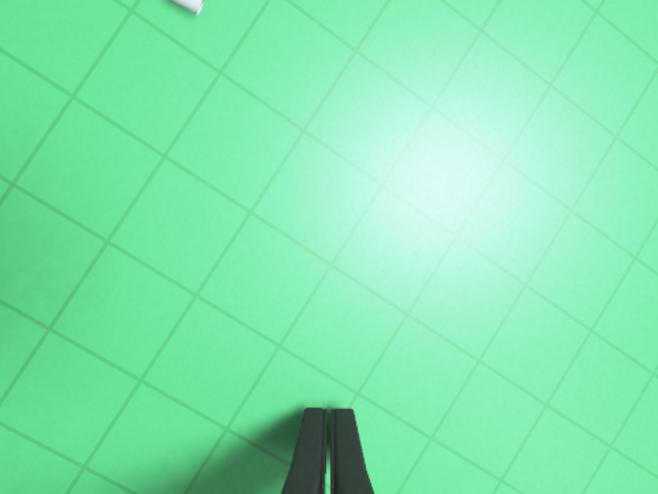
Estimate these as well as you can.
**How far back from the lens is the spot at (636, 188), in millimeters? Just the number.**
165

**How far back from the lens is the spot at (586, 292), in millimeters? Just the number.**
164

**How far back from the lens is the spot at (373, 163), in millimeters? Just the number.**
150

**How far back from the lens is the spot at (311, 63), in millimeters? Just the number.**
146

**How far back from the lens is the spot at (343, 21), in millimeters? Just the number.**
147

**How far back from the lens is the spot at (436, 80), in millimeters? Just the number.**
152

